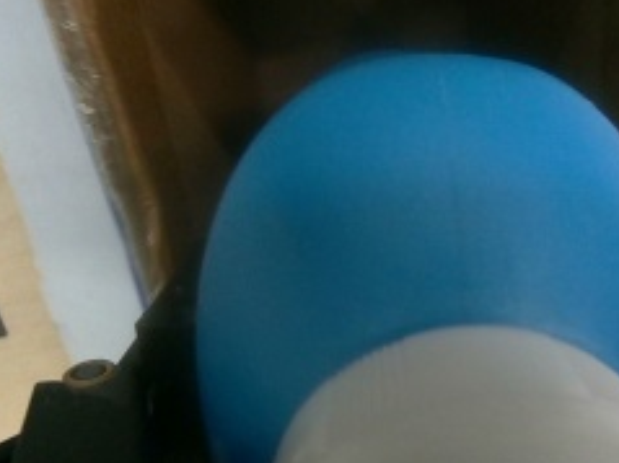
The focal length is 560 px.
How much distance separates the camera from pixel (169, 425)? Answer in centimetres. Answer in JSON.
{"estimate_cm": 9.2}
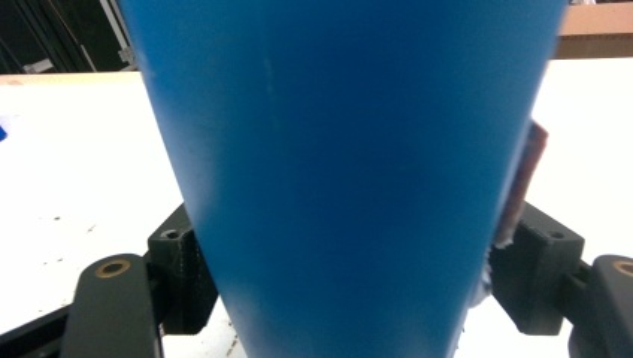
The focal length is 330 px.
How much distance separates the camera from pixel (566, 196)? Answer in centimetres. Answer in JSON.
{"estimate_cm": 17.6}
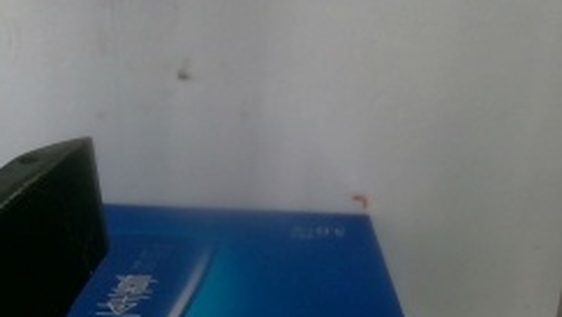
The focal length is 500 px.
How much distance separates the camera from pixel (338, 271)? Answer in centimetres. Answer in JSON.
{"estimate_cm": 25.8}
